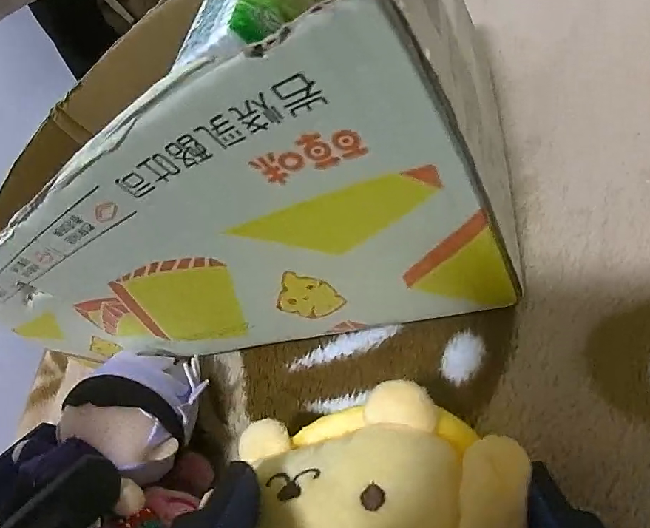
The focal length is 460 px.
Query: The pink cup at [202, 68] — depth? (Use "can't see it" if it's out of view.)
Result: can't see it
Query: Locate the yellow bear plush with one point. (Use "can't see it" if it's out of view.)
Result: [381, 526]
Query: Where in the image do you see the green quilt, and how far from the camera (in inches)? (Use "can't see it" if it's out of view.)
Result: can't see it
